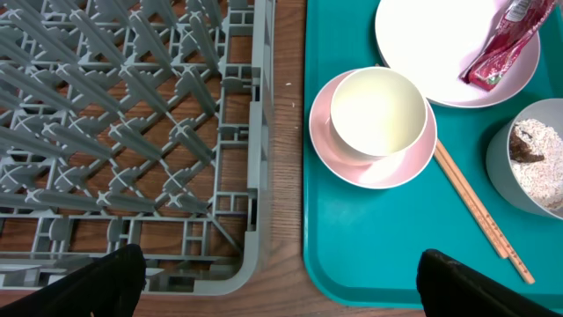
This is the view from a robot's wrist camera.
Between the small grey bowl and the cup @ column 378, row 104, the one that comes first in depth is the cup.
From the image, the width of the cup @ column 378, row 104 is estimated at 79 millimetres.
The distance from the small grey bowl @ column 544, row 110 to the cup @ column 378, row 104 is 196 millimetres.
